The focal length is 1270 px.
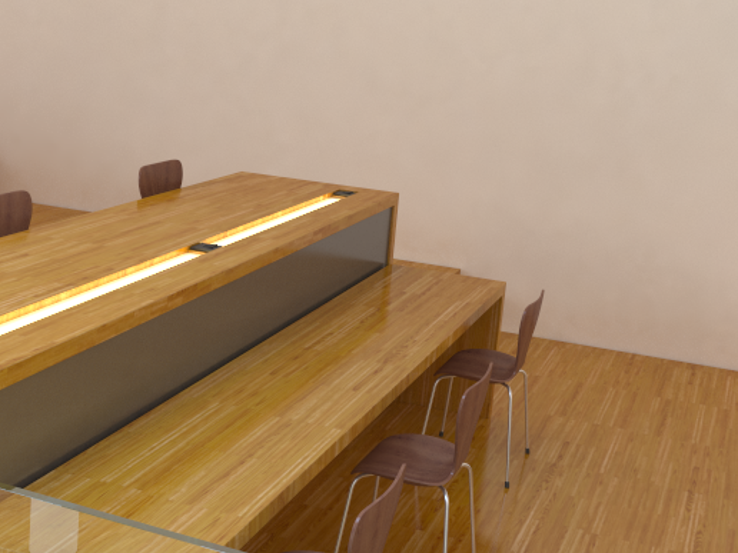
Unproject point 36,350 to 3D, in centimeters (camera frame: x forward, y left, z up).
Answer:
(287, 76, -17)

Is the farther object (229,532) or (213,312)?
(213,312)

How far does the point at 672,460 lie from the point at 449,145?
2.36 m

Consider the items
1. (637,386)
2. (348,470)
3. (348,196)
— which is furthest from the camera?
(637,386)

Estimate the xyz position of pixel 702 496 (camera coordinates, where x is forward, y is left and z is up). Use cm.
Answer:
(491, -127, -83)

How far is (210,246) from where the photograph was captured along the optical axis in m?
4.15

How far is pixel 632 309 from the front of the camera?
6.80m

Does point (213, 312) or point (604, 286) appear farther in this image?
point (604, 286)

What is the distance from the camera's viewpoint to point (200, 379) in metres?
3.82

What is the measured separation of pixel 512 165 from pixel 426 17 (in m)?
0.92

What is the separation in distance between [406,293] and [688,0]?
2.45 meters

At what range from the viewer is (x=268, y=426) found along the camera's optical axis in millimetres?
3442

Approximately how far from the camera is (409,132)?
699 centimetres

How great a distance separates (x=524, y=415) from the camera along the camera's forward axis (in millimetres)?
5656

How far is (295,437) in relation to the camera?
3.38 m

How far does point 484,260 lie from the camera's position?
6998mm

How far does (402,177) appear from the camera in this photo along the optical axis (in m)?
7.05

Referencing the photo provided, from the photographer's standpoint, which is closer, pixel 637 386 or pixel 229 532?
pixel 229 532

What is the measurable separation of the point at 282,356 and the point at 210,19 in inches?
143

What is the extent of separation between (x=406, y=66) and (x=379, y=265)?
5.90ft

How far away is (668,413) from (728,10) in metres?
2.06

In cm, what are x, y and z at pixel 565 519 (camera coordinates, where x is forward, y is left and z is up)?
(457, -69, -86)

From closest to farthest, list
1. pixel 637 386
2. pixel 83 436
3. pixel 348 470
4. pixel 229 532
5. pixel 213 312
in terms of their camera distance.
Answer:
1. pixel 229 532
2. pixel 83 436
3. pixel 213 312
4. pixel 348 470
5. pixel 637 386
